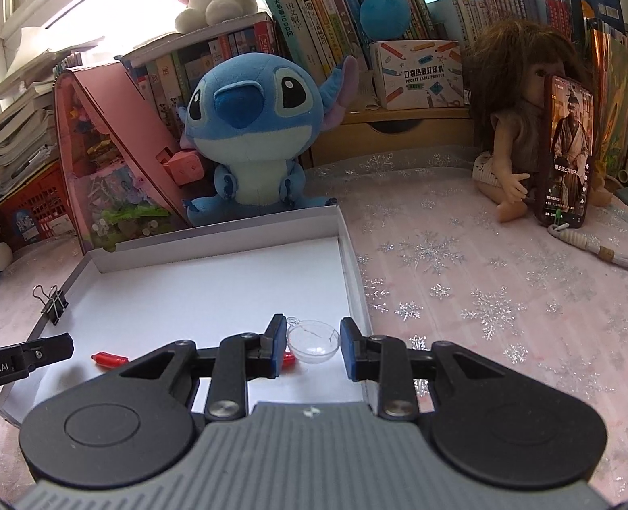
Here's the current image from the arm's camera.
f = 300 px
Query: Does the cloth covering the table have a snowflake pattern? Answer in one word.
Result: Yes
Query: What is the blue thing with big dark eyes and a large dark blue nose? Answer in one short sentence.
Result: It is a Stitch plush toy.
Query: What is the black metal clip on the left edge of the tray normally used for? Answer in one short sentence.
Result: It is normally used for holding sheets of paper together.
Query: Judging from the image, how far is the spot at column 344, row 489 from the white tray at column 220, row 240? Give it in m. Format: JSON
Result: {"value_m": 0.269}
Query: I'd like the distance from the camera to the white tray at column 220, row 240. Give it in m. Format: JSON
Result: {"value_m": 0.283}
